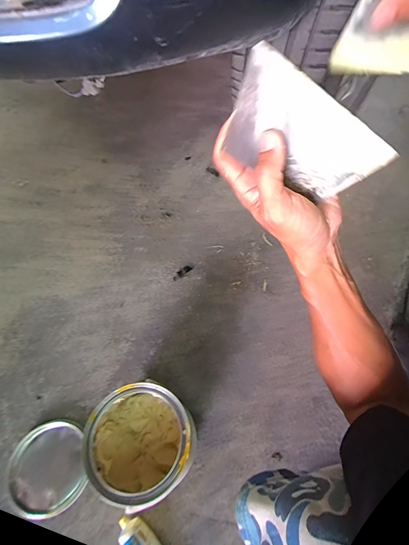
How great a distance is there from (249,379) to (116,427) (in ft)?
0.947

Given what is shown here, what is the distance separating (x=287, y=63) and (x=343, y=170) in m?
0.090

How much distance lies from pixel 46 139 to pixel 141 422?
0.963m

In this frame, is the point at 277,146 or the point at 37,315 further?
the point at 37,315

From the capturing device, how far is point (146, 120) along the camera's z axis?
1.076 m

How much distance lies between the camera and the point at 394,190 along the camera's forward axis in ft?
3.153

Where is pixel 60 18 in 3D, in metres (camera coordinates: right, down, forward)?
(-0.143, -0.253, 0.292)

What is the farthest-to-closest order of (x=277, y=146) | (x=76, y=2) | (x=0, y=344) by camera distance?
(x=0, y=344), (x=76, y=2), (x=277, y=146)

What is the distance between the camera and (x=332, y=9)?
0.526 metres

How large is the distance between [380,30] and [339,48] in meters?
0.036

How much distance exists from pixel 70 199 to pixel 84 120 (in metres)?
0.391

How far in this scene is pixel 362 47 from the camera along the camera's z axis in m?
0.285

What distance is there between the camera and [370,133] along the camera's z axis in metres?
0.211

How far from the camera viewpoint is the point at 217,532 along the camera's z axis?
519 mm

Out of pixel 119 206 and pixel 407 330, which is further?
pixel 119 206

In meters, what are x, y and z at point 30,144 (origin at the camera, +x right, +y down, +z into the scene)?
(-0.578, -0.427, 0.975)

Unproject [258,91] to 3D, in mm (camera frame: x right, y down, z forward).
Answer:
(42, -140, 226)

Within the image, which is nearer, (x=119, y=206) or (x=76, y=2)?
(x=76, y=2)

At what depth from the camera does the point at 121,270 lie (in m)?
0.761

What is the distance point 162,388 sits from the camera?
480 millimetres

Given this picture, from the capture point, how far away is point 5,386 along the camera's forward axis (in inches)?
24.80

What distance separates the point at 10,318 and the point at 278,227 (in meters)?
0.685

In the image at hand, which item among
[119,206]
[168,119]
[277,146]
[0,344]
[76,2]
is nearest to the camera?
[277,146]
